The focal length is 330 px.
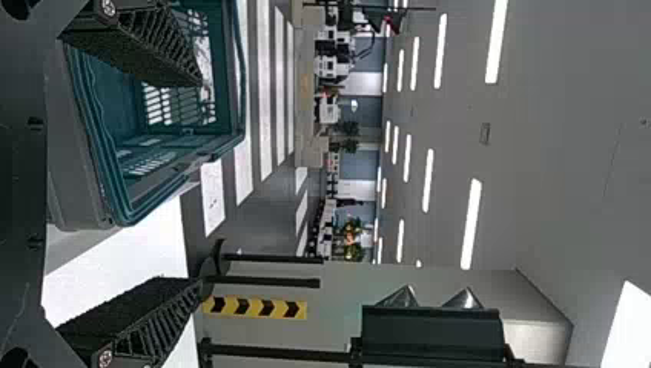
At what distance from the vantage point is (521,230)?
10.057 feet

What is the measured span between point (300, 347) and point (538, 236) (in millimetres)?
2166

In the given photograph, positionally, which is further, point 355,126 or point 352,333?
point 355,126

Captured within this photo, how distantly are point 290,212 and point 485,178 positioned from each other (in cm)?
368.6

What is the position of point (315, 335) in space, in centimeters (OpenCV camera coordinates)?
(-7.8, 117.3, 254.5)

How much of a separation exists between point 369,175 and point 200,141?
36.156ft

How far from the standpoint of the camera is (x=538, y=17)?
2.927m

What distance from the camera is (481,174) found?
13.206 feet

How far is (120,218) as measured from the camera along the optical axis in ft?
0.733

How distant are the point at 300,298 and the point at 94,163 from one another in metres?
2.566

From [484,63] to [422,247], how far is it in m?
3.808

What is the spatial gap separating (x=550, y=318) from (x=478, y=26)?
361.0 cm

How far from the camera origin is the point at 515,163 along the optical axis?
3.240m

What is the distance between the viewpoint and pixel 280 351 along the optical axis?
1.679 m

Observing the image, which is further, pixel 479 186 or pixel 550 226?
pixel 479 186

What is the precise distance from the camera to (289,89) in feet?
19.158

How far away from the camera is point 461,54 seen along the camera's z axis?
4.938 m

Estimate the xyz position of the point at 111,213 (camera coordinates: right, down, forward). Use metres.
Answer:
(-0.143, 0.021, 0.221)

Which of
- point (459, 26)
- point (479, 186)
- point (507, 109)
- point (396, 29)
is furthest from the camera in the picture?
point (396, 29)

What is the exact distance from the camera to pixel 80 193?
21.0 cm

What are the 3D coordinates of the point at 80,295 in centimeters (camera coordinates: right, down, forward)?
(-29.2, 13.5, 39.3)

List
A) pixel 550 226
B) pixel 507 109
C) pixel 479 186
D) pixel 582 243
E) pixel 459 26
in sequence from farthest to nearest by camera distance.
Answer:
pixel 459 26 → pixel 479 186 → pixel 507 109 → pixel 550 226 → pixel 582 243

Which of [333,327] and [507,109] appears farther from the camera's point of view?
[507,109]
